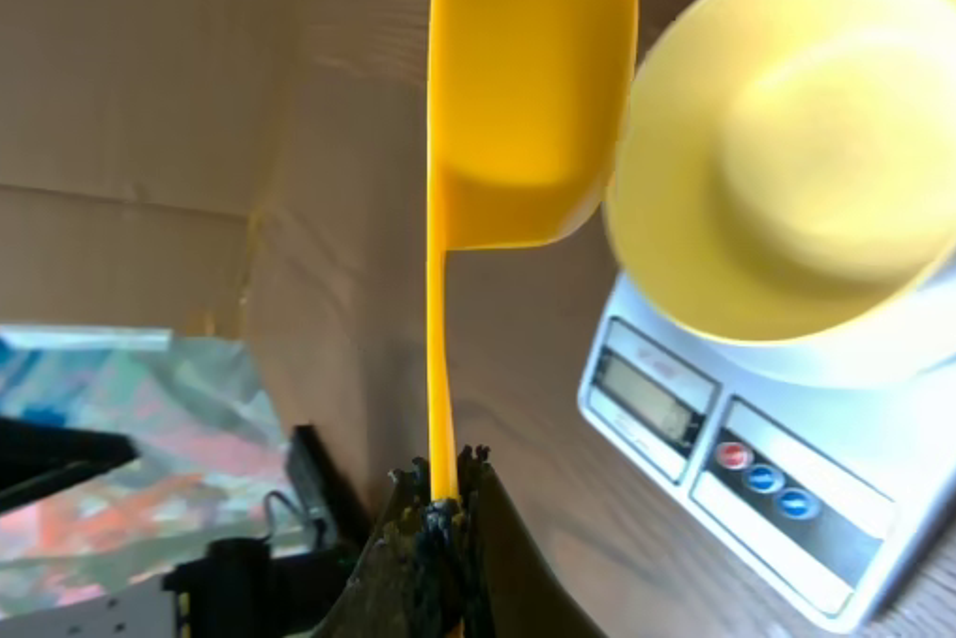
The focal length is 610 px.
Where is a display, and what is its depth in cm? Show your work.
Location: (633, 390)
Edges: (603, 367), (688, 430)
Size in pixels = √((688 - 603)² + (430 - 367)²) = 106 px
Physical size ≈ 5.3 cm
Distance = focal length × physical size / size in pixels = 610 × 5.3 / 106 = 30.5 cm
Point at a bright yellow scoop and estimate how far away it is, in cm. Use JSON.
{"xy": [520, 170], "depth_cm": 10.9}
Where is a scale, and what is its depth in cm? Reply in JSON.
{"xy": [817, 471], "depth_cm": 22.2}
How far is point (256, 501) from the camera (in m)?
1.180
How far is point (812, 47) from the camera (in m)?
0.199
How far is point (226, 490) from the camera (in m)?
1.139
